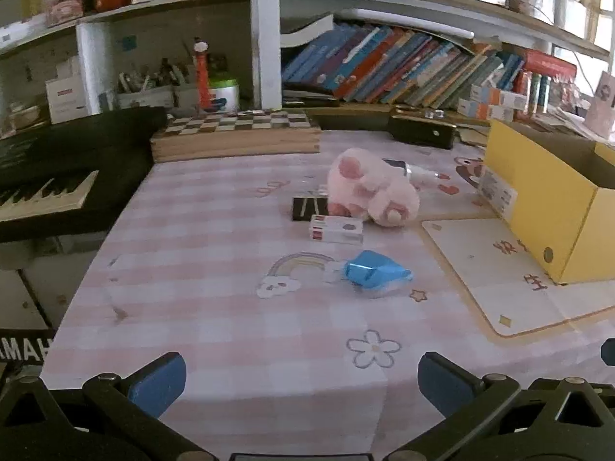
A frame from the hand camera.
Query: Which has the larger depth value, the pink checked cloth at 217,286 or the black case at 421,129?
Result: The black case sits farther back.
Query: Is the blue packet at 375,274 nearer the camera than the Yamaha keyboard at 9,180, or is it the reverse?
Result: The blue packet is nearer.
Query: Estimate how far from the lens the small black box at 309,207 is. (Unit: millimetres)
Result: The depth is 406mm.
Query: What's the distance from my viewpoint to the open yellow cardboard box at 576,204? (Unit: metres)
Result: It's about 0.277m away.
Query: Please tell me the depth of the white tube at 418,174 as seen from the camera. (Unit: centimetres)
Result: It's about 48.1cm away.
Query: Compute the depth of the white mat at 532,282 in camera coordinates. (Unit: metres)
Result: Its depth is about 0.323m.
